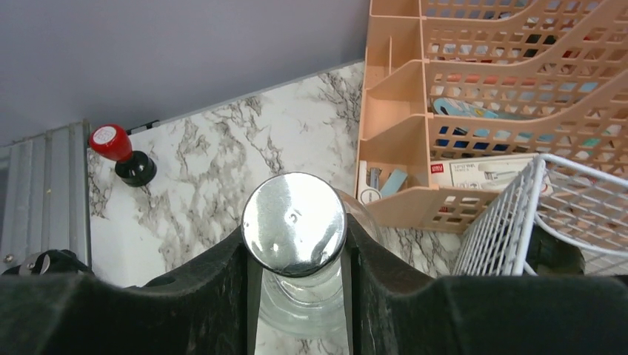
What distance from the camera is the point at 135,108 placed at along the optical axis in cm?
45.1

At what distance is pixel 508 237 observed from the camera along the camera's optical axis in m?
0.20

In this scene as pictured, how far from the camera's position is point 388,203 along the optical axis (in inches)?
11.78

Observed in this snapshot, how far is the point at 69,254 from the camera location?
32.6cm

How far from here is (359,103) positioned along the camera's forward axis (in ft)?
1.45

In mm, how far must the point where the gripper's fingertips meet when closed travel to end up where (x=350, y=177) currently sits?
237

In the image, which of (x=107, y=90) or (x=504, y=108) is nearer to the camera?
(x=504, y=108)

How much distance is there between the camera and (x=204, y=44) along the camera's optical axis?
41.7 centimetres

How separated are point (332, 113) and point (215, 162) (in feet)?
0.55

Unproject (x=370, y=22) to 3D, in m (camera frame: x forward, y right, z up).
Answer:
(0.406, 0.070, 0.200)

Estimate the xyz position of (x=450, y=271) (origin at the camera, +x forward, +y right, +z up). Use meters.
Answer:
(0.319, 0.134, -0.091)

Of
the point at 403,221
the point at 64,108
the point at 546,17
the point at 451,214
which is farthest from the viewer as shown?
the point at 64,108

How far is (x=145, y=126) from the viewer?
45.8 centimetres

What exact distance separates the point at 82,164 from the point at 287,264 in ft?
1.39

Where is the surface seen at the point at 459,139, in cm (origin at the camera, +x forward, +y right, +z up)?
(33.2, 14.9, 4.2)

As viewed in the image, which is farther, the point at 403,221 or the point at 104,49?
the point at 104,49

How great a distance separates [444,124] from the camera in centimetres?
31.6

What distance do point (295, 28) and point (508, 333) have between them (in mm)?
477

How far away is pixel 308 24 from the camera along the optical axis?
1.479 feet

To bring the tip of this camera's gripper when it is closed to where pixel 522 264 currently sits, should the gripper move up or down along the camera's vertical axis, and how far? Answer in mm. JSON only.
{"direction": "down", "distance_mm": 27}

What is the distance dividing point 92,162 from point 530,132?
0.51 meters

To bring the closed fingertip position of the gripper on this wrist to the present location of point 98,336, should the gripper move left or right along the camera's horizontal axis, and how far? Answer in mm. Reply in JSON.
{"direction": "left", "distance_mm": 21}

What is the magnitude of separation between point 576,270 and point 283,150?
30.9cm

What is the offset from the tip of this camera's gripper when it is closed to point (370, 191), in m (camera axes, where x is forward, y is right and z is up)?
(0.186, 0.062, 0.007)

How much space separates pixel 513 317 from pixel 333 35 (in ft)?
1.66

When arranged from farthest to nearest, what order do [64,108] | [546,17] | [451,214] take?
1. [64,108]
2. [546,17]
3. [451,214]

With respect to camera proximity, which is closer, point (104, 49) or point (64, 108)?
point (104, 49)
